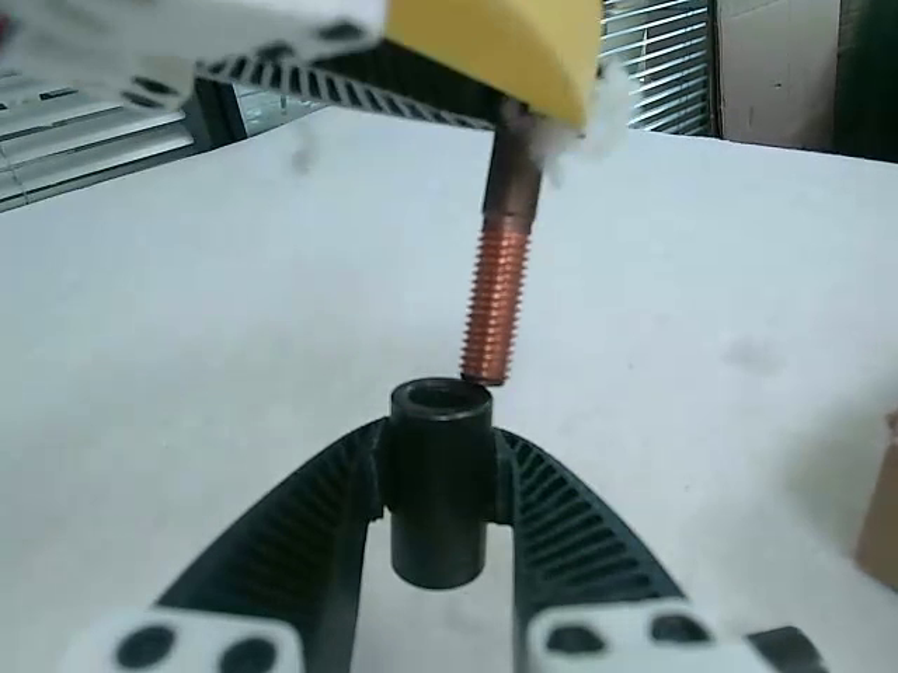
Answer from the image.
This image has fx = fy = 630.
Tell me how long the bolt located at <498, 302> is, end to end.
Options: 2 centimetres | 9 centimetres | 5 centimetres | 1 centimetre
5 centimetres
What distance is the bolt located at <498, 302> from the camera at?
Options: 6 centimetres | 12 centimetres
12 centimetres
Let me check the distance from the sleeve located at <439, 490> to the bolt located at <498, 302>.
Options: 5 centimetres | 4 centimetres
4 centimetres
